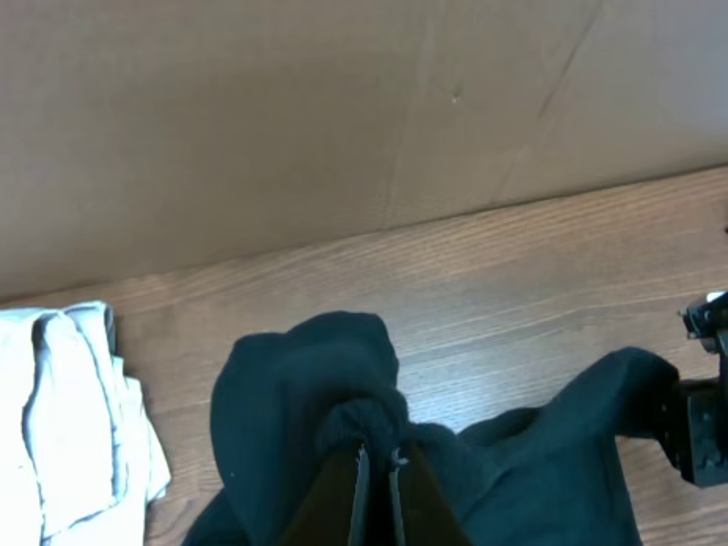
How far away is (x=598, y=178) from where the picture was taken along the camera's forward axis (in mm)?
640

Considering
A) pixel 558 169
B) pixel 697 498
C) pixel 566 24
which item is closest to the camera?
pixel 566 24

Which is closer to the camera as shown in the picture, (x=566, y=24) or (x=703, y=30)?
(x=566, y=24)

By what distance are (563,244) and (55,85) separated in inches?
21.10

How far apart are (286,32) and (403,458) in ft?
1.033

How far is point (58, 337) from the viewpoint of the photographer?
0.474 metres

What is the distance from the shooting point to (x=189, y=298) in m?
0.585

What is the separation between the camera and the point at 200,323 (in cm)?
57.2

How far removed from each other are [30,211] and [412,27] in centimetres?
34.7

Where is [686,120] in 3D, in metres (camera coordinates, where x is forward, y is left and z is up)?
(0.556, -0.359, 0.170)

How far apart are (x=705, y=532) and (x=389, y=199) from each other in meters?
0.452

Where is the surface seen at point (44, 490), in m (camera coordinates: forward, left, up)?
(0.438, 0.273, -0.186)

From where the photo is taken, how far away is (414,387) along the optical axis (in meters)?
0.537

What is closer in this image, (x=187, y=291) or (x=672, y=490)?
(x=672, y=490)

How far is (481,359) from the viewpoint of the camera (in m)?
0.552

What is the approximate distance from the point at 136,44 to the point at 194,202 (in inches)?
7.19

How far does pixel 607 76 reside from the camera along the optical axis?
451mm

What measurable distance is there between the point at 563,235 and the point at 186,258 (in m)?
0.450

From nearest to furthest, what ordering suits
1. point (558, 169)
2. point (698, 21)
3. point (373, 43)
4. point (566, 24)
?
1. point (373, 43)
2. point (566, 24)
3. point (698, 21)
4. point (558, 169)

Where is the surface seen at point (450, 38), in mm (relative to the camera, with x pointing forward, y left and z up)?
(368, -63, 169)

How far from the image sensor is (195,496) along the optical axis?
0.487 metres

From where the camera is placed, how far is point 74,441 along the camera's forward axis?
45.0cm

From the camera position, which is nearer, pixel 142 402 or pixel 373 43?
pixel 373 43
